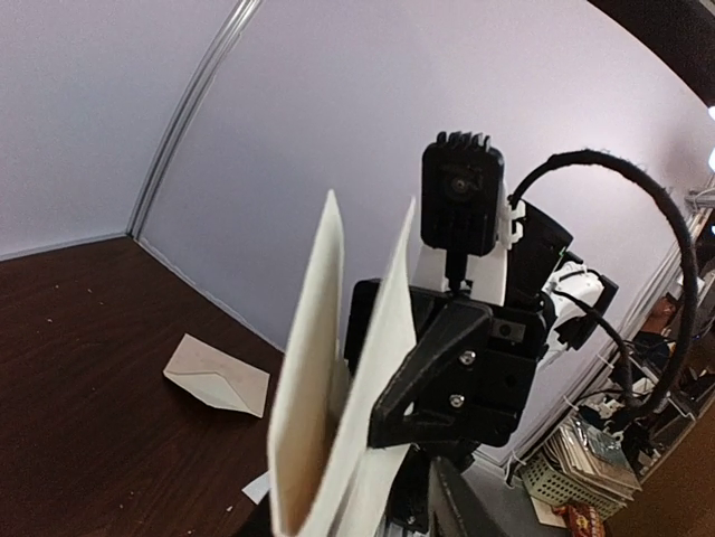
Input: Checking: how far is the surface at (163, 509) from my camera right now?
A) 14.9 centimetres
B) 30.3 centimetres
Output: B
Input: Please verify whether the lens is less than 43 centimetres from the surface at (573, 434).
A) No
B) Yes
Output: A
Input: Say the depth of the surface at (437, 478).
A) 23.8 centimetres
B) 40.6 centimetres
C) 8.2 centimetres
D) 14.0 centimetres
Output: C
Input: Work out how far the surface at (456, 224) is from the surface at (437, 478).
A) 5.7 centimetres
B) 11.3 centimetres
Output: B
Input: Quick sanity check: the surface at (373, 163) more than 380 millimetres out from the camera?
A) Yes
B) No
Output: A
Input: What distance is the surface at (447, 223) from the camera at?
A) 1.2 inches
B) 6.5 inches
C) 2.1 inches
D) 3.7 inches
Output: B
